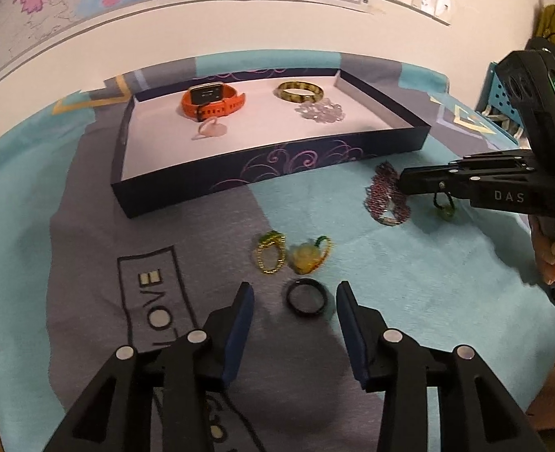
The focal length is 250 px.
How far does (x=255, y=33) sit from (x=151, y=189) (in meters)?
0.324

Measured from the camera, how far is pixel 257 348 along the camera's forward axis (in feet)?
0.364

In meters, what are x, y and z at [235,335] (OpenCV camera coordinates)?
(-0.016, 0.039, 0.083)

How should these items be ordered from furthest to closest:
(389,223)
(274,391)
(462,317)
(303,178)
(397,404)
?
1. (303,178)
2. (389,223)
3. (462,317)
4. (274,391)
5. (397,404)

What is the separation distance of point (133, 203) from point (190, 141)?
0.306ft

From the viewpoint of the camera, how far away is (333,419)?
8.7cm

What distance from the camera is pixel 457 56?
443 millimetres

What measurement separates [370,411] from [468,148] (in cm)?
34.5

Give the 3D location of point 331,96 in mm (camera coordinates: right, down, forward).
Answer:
(73, -180, 311)

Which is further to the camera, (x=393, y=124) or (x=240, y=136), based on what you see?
(x=393, y=124)

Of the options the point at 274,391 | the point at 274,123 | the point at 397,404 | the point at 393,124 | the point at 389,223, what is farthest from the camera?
the point at 393,124

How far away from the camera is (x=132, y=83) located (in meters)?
0.276

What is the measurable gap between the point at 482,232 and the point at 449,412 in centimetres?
18.4

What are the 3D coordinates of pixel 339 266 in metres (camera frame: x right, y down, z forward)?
(0.036, 0.024, 0.143)

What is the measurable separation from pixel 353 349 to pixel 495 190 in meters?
0.126

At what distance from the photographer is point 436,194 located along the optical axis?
0.190m

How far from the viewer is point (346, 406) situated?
92 millimetres

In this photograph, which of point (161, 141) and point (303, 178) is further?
point (161, 141)

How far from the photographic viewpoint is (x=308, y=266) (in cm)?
13.6

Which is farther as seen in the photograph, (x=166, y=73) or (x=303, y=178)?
(x=166, y=73)

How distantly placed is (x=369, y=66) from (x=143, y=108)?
0.414 m

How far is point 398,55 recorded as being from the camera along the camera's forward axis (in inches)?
16.17

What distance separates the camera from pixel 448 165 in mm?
159
